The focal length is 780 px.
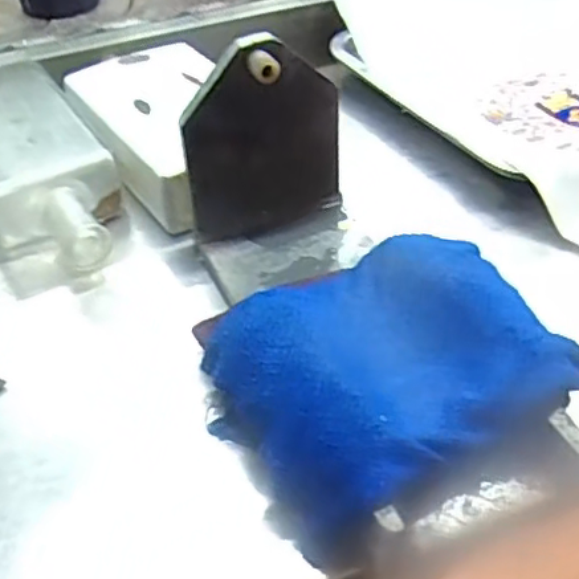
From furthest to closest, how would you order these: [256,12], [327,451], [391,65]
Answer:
[391,65] → [256,12] → [327,451]

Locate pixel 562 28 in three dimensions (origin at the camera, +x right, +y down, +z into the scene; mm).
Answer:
(294, -281, 839)

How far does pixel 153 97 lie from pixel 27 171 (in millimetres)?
113

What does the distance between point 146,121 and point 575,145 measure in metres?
0.297

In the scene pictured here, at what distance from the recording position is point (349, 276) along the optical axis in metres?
0.420

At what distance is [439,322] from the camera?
0.383 meters

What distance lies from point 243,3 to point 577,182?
378 mm

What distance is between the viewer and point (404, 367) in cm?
37.9

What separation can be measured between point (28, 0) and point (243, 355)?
0.507 m

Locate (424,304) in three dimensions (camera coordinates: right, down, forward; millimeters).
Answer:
(67, 7, 392)

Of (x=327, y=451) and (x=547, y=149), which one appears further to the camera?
(x=547, y=149)

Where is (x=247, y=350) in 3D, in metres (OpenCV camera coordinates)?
(-0.020, 0.029, 0.368)

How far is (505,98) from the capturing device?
2.018 ft

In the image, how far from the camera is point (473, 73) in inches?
38.01

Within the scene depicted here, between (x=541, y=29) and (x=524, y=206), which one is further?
(x=541, y=29)

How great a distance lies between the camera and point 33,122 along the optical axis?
531 millimetres

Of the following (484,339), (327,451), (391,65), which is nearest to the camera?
(327,451)

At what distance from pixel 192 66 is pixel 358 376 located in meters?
0.332

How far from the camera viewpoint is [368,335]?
1.298 ft

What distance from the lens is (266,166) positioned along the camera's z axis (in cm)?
47.8

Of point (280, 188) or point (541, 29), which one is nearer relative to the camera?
point (280, 188)

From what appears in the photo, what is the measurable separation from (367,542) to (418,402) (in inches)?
2.64

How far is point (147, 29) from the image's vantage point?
684mm
